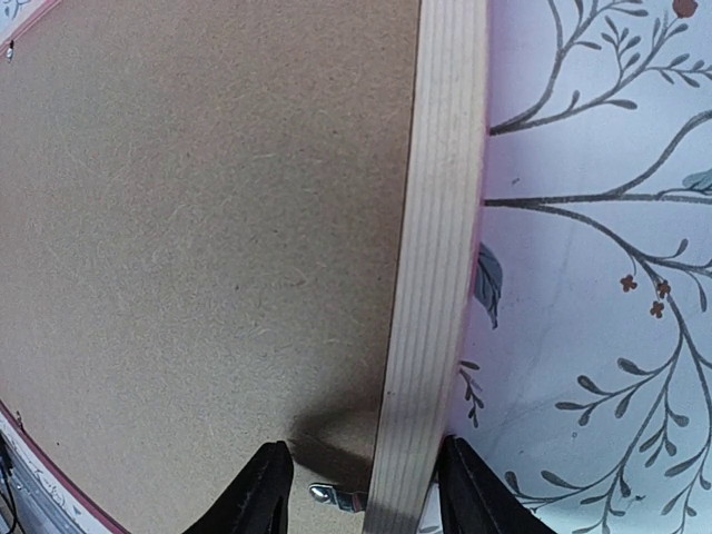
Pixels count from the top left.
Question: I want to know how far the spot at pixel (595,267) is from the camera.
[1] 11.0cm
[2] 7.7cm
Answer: 2

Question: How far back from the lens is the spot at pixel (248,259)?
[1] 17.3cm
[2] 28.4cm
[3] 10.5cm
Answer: 3

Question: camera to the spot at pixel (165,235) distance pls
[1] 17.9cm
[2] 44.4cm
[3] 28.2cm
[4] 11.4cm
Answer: 4

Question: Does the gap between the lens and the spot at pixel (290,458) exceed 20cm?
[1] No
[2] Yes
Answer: 1

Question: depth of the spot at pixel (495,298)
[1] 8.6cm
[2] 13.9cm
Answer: 1

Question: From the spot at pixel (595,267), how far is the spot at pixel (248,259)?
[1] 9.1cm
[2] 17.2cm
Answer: 1

